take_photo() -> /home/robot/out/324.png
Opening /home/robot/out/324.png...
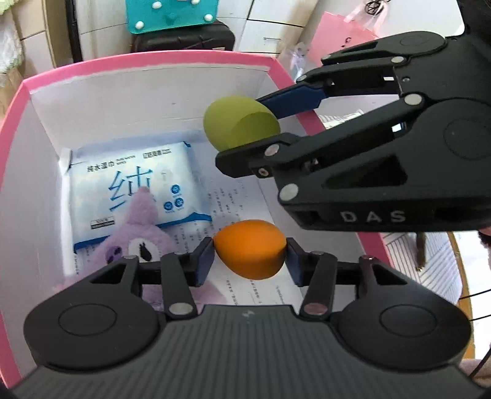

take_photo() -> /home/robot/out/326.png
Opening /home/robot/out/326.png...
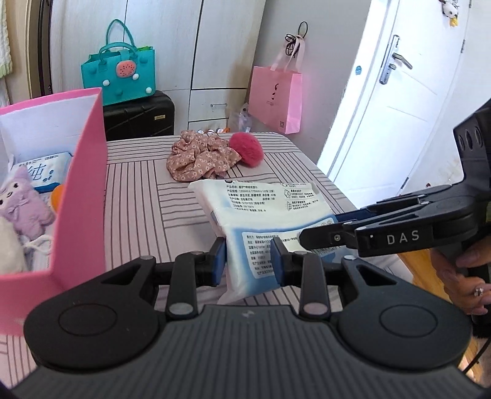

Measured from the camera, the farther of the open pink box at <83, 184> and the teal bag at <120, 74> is the teal bag.
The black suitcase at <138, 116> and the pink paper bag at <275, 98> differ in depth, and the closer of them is the black suitcase.
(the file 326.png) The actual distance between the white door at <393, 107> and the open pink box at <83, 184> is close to 110 centimetres.
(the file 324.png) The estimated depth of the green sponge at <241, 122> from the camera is 12 centimetres.
